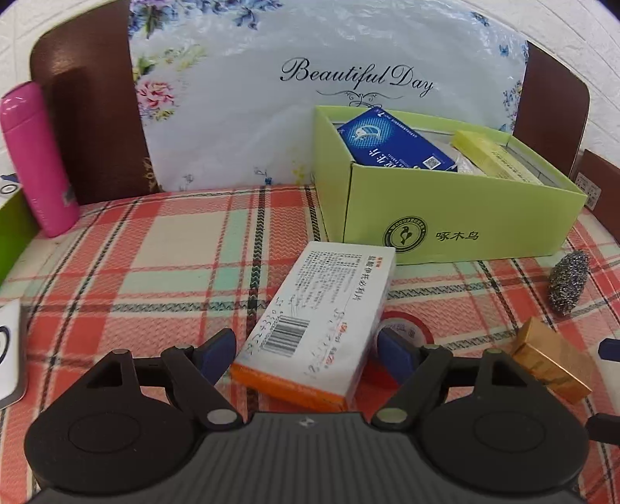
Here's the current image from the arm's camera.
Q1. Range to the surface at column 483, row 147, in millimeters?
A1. 247

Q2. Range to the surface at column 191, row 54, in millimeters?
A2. 214

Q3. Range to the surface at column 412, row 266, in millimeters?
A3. 228

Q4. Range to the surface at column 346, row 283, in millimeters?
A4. 173

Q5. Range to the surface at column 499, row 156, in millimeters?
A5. 240

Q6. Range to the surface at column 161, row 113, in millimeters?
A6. 250

